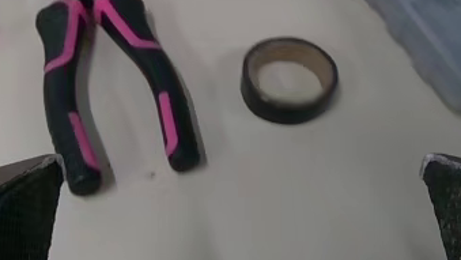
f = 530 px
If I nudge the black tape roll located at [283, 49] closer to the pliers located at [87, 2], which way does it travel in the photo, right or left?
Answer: left
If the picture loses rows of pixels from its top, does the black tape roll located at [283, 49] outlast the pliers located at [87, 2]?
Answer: yes
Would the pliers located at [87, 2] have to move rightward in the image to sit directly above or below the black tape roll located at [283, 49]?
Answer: yes
